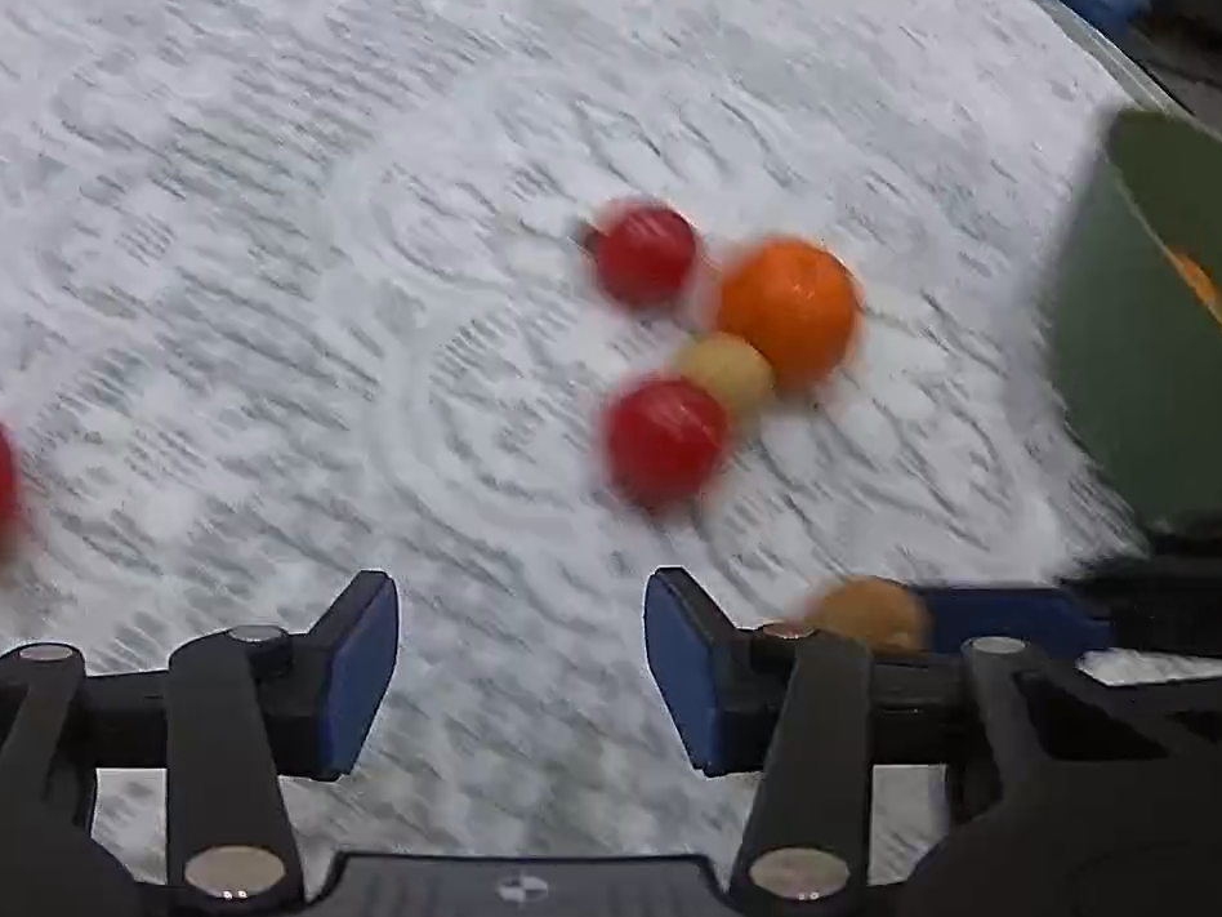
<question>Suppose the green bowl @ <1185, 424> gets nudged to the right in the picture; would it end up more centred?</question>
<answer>no</answer>
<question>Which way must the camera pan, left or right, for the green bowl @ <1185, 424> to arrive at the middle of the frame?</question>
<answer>right</answer>
